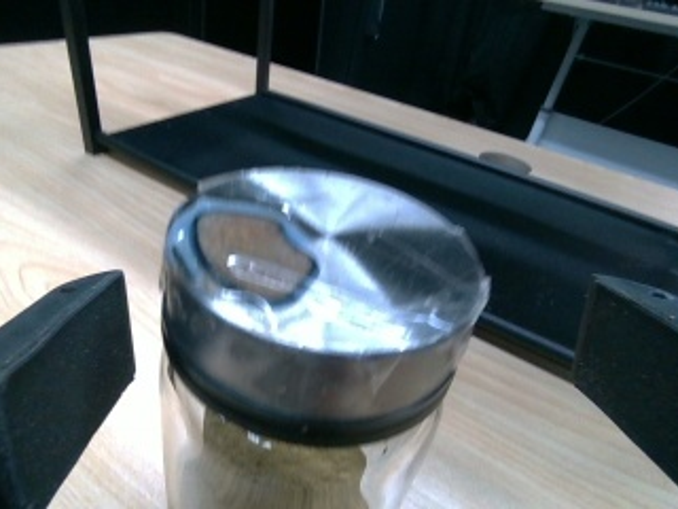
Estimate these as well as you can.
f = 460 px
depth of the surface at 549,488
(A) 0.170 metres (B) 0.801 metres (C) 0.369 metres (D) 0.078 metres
A
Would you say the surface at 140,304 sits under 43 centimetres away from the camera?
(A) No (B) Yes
B
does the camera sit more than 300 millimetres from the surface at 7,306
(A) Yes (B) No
B
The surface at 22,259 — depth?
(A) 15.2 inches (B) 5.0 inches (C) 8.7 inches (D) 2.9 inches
C
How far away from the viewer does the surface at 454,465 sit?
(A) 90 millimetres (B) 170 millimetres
B
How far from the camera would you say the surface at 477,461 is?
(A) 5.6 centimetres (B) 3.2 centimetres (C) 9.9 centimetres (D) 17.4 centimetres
D
